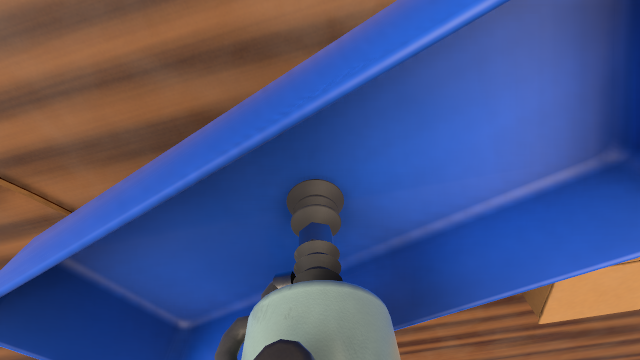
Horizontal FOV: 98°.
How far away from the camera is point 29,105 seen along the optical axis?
0.195 metres

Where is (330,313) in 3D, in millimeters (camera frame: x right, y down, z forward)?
(2, 30, 62)

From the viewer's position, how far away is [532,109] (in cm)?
10.1

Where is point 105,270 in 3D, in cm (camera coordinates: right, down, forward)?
(-11.2, 4.7, 14.6)

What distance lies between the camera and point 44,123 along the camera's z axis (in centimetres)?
20.3

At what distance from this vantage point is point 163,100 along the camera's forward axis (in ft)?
0.644

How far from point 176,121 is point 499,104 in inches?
7.87

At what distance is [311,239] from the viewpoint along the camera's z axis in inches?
3.82

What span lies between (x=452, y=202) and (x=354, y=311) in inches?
3.27

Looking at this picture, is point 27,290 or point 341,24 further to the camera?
point 341,24

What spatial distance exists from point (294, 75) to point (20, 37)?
20.4 cm

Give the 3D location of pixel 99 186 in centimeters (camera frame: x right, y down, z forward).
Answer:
(-18.7, 0.6, 23.8)

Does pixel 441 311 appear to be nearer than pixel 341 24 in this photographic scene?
Yes

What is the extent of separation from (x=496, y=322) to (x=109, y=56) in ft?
1.742

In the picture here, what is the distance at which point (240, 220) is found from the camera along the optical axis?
128mm

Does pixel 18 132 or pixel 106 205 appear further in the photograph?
pixel 18 132

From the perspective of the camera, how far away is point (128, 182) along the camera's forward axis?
0.100 meters

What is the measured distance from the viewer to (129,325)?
0.502 feet

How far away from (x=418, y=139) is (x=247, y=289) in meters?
0.123

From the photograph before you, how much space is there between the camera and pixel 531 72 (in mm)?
93

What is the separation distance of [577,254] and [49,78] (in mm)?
296

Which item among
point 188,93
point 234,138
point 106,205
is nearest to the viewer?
point 234,138

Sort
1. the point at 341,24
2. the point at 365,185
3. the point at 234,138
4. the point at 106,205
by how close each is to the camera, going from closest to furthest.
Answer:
the point at 234,138 → the point at 106,205 → the point at 365,185 → the point at 341,24
